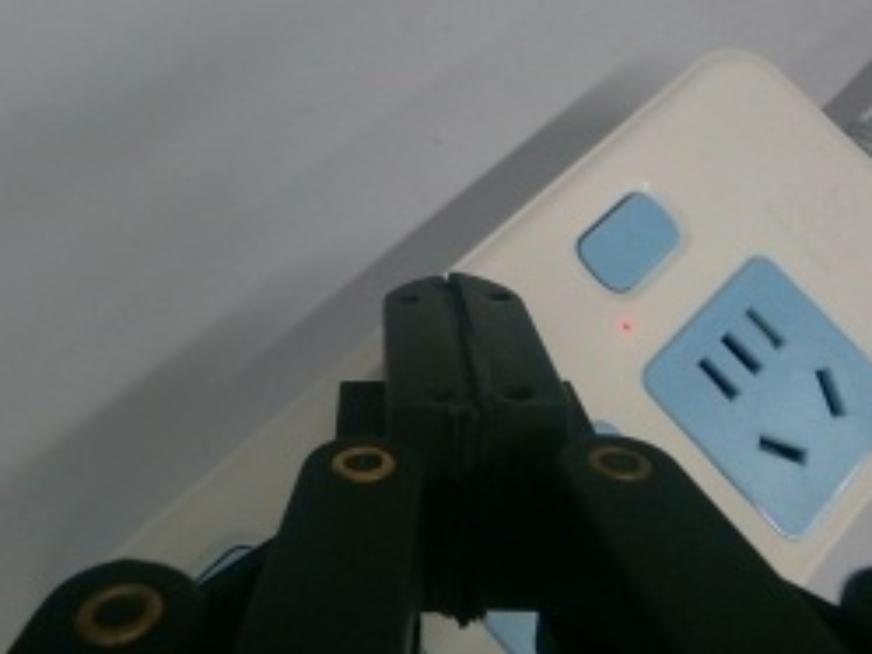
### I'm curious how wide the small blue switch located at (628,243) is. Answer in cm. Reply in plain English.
The estimated width of the small blue switch located at (628,243) is 1.1 cm.

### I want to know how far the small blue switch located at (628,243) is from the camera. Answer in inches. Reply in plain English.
The small blue switch located at (628,243) is at a depth of 4.9 in.

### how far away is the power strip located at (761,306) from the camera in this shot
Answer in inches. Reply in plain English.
Relative to the camera, the power strip located at (761,306) sits at a depth of 4.9 in.

